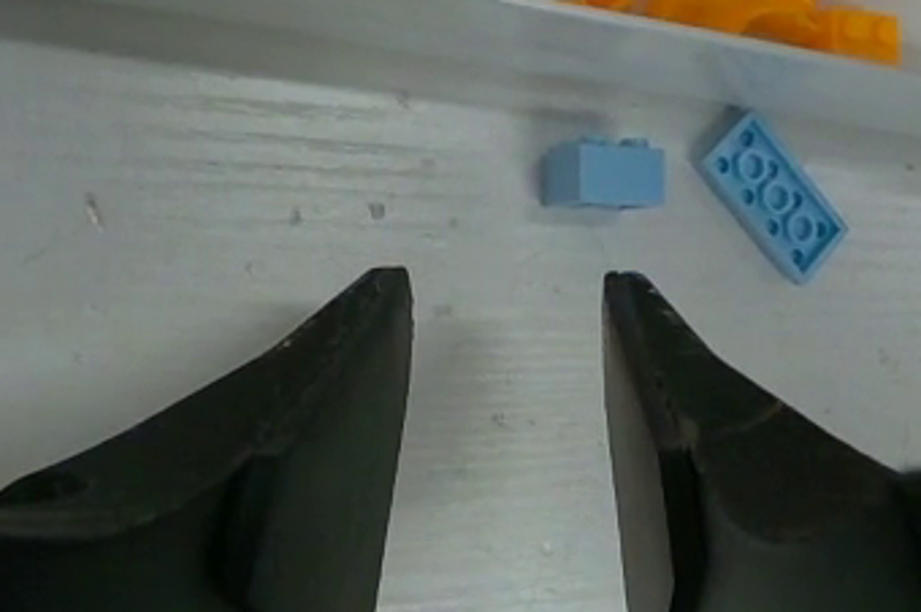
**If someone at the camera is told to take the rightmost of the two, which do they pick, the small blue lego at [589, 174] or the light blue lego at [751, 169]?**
the light blue lego

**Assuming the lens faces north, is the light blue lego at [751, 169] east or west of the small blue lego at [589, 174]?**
east

